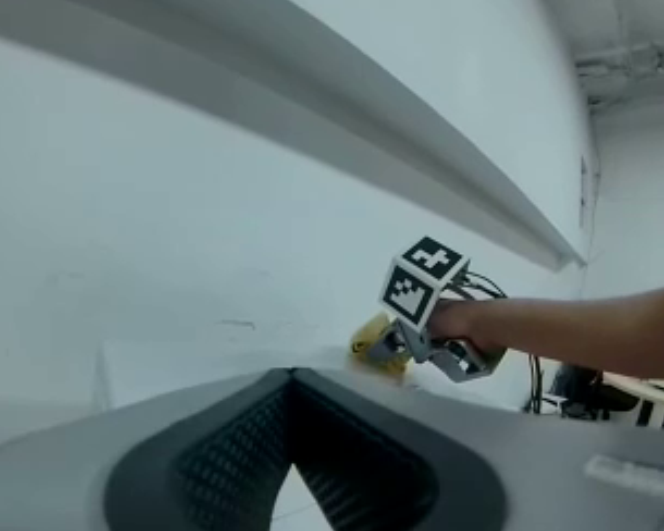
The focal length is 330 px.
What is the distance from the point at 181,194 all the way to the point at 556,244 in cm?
235.8

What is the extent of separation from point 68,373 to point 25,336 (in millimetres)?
85

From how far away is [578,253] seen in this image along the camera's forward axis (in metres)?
2.276

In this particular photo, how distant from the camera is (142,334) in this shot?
46.1cm

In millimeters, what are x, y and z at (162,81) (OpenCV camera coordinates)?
(-265, -290, 423)

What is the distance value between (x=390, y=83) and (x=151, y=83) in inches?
17.65

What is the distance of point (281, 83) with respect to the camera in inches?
22.78

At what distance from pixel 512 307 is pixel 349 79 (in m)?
0.513

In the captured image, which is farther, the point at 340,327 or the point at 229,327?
the point at 340,327

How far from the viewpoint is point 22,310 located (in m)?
0.335

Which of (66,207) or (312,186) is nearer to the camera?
(66,207)

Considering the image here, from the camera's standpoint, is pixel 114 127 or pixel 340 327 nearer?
pixel 114 127

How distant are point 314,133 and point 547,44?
5.398ft

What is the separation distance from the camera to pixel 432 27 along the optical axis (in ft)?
2.061

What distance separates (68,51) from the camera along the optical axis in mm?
315

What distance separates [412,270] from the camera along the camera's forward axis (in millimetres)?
352

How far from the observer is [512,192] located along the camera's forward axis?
3.804 ft

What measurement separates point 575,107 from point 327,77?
7.374ft

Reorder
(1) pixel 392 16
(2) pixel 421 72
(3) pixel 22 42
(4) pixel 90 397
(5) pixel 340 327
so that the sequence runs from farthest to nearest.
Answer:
(5) pixel 340 327
(2) pixel 421 72
(1) pixel 392 16
(4) pixel 90 397
(3) pixel 22 42

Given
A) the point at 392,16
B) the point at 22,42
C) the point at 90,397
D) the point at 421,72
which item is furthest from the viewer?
the point at 421,72

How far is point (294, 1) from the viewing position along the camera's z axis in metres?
0.390

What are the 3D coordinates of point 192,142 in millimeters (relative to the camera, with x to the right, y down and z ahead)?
(-225, -199, 476)

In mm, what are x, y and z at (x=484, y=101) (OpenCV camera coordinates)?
(446, -448, 835)
